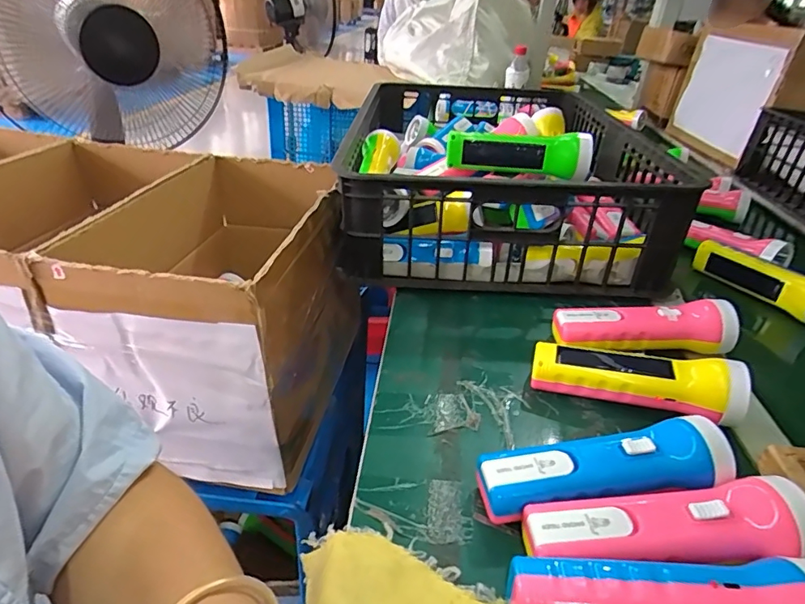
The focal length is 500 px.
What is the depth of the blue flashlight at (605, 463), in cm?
33.4
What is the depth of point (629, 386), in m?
0.40
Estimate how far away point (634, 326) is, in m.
0.46
